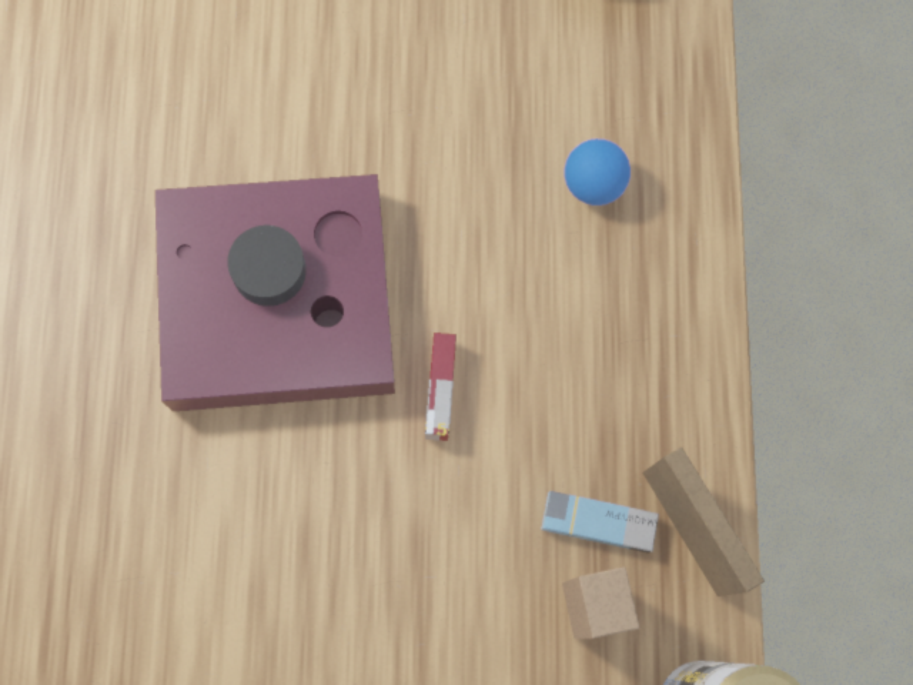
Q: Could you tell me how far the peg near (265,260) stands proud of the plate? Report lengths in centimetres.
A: 2.0
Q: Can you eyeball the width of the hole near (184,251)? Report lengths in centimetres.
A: 1.0
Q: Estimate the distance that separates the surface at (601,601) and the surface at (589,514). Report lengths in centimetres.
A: 8.3
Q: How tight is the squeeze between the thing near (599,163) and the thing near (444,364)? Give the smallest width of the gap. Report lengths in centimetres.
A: 12.1
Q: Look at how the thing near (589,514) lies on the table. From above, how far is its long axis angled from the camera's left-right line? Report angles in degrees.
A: 12
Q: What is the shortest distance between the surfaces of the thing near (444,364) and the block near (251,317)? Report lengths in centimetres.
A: 2.1
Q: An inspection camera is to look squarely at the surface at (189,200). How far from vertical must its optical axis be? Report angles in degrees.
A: 0
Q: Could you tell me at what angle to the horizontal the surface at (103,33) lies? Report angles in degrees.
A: 0
